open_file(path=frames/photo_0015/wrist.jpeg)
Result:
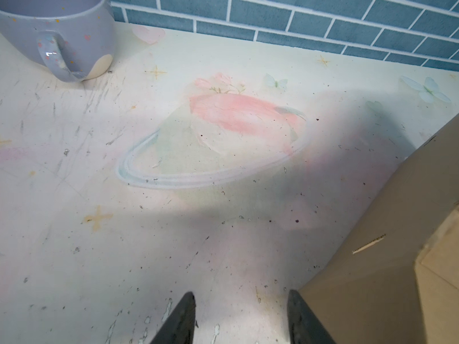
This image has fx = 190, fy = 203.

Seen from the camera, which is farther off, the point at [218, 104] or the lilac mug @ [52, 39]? the point at [218, 104]
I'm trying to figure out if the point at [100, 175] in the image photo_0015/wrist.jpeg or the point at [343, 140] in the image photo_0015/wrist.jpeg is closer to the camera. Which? the point at [100, 175] in the image photo_0015/wrist.jpeg
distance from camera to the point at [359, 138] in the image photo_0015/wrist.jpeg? 314 millimetres
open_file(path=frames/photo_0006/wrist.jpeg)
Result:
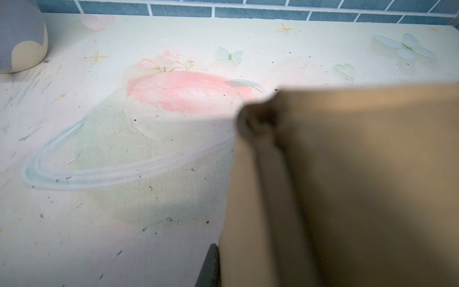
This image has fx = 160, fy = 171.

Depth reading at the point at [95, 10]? 313 millimetres
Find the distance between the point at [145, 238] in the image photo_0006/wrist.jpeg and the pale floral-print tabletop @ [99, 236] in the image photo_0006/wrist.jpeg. 38 millimetres
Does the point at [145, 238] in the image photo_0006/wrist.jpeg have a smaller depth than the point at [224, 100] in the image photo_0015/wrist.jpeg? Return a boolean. true
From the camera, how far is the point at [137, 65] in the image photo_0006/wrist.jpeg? 236 millimetres
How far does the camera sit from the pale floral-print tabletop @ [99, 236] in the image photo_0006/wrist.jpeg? 136 millimetres
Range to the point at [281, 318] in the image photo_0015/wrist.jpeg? 171 millimetres
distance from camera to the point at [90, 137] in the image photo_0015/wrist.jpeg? 243 millimetres
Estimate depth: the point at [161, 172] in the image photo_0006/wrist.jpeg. 165 millimetres
